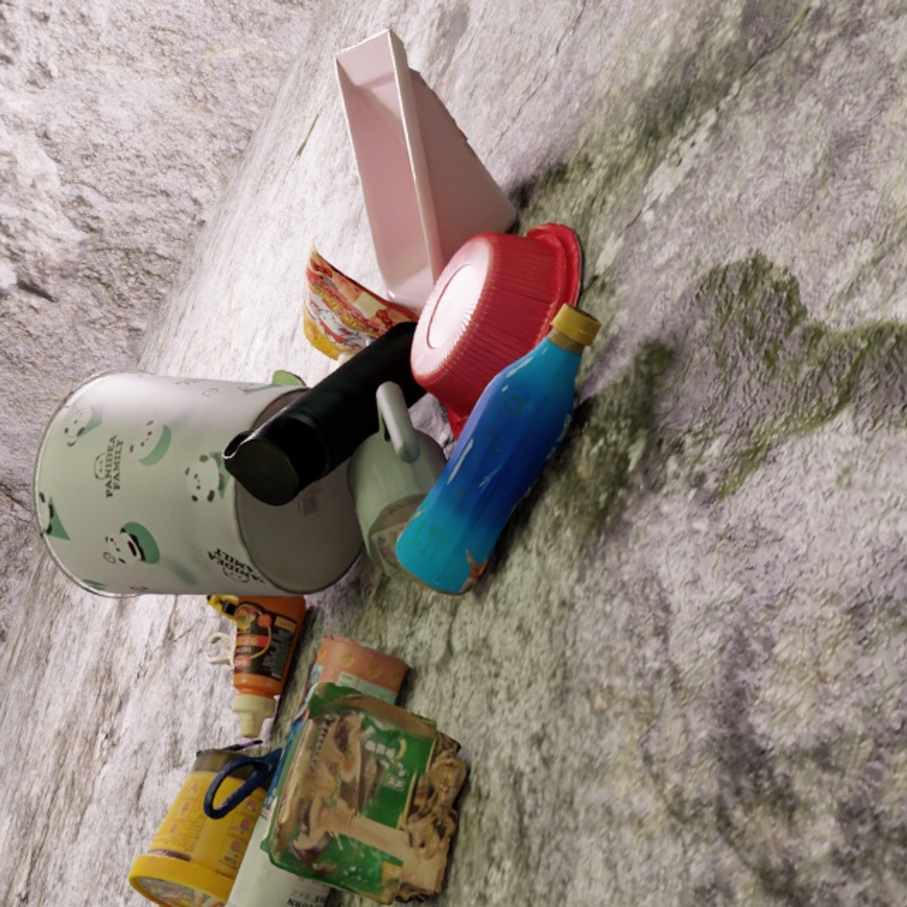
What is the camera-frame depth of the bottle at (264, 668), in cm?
123.2
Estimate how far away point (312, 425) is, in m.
1.06
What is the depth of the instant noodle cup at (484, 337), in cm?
104.6
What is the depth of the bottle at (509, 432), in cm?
90.4
